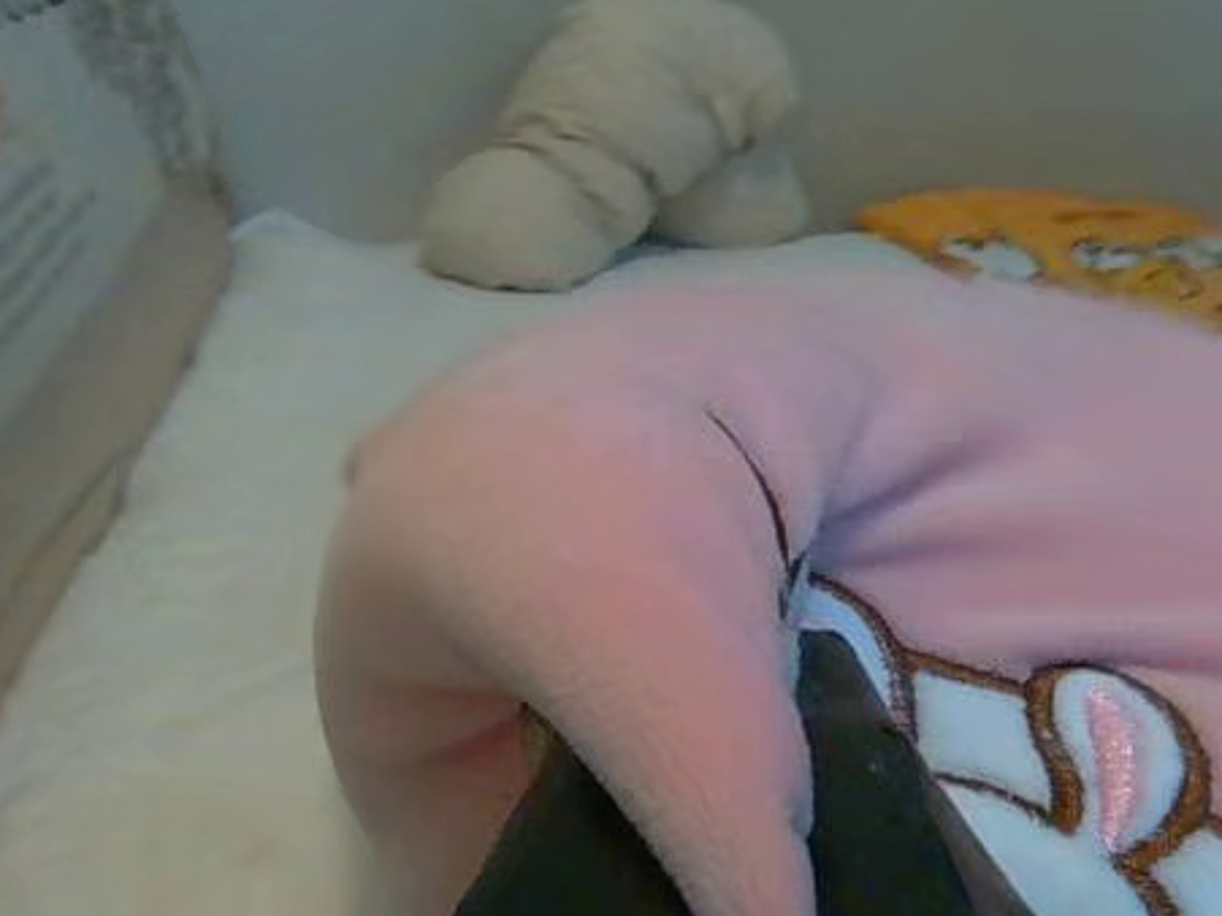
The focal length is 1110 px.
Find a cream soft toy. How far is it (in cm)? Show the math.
Position in the image: (616, 153)
Edges: (574, 4), (627, 250)
Size in pixels = √((627 - 574)² + (250 - 4)²) = 252 px
Actual size ≈ 24.1 cm
Depth = focal length × actual size / size in pixels = 1110 × 24.1 / 252 = 106.2 cm
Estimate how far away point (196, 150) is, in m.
1.119
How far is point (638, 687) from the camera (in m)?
0.065
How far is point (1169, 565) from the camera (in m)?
0.120
